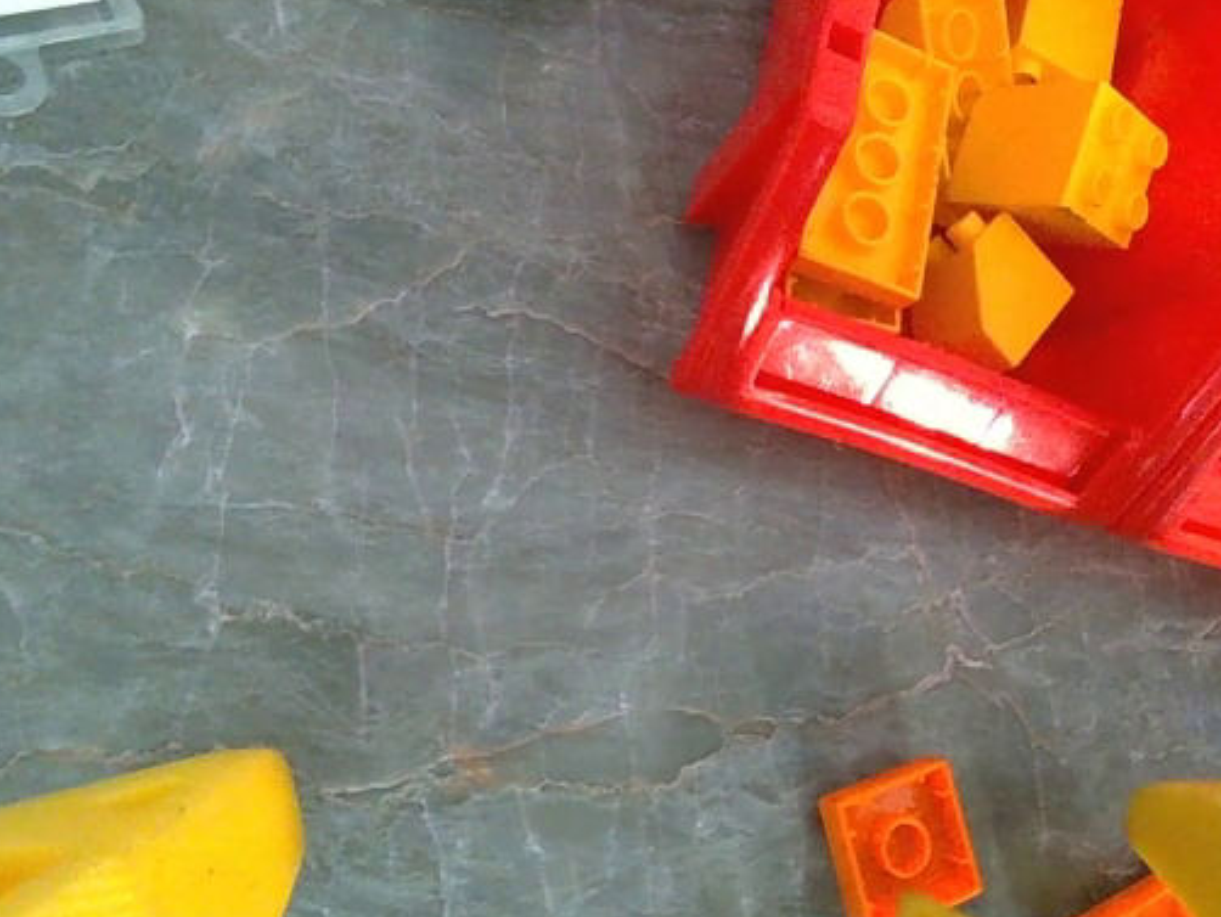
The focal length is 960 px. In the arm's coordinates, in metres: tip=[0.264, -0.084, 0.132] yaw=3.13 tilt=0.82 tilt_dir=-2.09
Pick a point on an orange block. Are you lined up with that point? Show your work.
Orange block: at (896, 833)
Where the gripper would land if lowered straight down: (501, 733)
Gap right in the picture ≈ 0.090 m
Gap up in the picture ≈ -0.025 m
Picture right, in the arm's axes = (cos(yaw), sin(yaw)) = (cos(3.13), sin(3.13)) = (-1.000, 0.012)
Picture up, in the arm's axes = (-sin(yaw), cos(yaw)) = (-0.012, -1.000)
Move = gap right · picture right + gap up · picture up = 0.090 · (-1.000, 0.012) + (-0.025) · (-0.012, -1.000) = (-0.090, 0.026) m
New position = tip + move = (0.264, -0.084) + (-0.090, 0.026) = (0.174, -0.058) m
Length of the move = √((-0.090)² + 0.026²) = 0.094 m
Lined up (within 0.02 m)? 0.094 ≥ 0.02, so no
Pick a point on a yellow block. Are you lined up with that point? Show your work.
Yellow block: at (869, 224)
Where the gripper would land if lowered straight down: (501, 733)
Gap right in the picture ≈ 0.073 m
Gap up in the picture ≈ 0.114 m
Picture right, in the arm's axes = (cos(yaw), sin(yaw)) = (cos(3.13), sin(3.13)) = (-1.000, 0.012)
Picture up, in the arm's axes = (-sin(yaw), cos(yaw)) = (-0.012, -1.000)
Move = gap right · picture right + gap up · picture up = 0.073 · (-1.000, 0.012) + 0.114 · (-0.012, -1.000) = (-0.074, -0.113) m
New position = tip + move = (0.264, -0.084) + (-0.074, -0.113) = (0.190, -0.197) m
Length of the move = √((-0.074)² + (-0.113)²) = 0.135 m
Lined up (within 0.02 m)? 0.135 ≥ 0.02, so no
